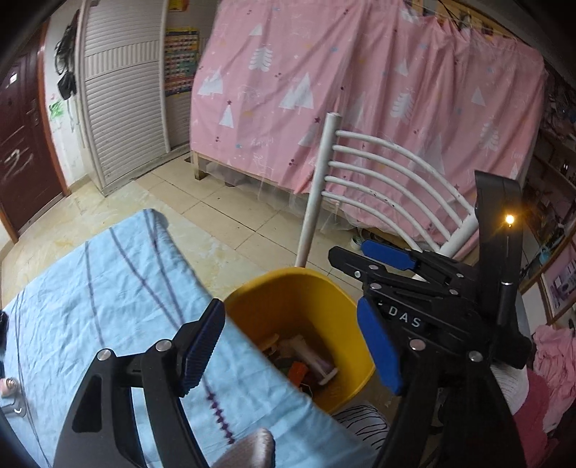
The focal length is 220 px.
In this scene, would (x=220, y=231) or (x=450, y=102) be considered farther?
(x=220, y=231)

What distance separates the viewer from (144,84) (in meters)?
1.140

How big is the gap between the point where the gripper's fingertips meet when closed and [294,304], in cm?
29.3

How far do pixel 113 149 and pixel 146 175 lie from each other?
434mm

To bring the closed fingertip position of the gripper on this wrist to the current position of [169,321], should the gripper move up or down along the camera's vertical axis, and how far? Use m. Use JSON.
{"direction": "down", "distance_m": 0.032}

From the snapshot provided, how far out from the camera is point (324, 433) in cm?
12.0

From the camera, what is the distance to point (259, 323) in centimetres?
40.1

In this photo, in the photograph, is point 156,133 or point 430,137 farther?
point 156,133

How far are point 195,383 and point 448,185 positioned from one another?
0.424 m

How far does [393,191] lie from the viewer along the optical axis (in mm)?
1017

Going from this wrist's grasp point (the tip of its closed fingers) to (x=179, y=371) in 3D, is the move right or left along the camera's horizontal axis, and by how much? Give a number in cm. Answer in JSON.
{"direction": "left", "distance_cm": 3.9}

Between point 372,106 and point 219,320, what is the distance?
114.9 cm

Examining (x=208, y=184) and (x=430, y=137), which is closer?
(x=430, y=137)

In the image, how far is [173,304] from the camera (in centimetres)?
17.6

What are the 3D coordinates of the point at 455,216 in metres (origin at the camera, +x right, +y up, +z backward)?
(0.295, 0.051, -0.312)

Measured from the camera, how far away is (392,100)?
820mm

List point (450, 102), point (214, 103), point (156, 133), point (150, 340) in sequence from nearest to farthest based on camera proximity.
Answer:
1. point (150, 340)
2. point (450, 102)
3. point (214, 103)
4. point (156, 133)

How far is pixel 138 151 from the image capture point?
4.862 ft

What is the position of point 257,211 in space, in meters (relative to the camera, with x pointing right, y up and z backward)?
(-0.213, 0.223, -1.453)

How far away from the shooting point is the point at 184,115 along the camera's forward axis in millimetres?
1727

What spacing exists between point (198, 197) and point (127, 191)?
0.699 metres

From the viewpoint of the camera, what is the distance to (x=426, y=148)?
84.1 cm

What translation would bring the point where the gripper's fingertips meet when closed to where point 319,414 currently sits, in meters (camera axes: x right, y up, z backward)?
(0.024, -0.096, -0.003)

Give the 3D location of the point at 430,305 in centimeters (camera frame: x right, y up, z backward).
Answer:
(8.3, -3.6, -10.8)

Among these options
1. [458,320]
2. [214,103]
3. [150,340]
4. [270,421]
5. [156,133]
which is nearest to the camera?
[458,320]

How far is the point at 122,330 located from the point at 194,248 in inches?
43.01

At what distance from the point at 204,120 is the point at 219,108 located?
0.160m
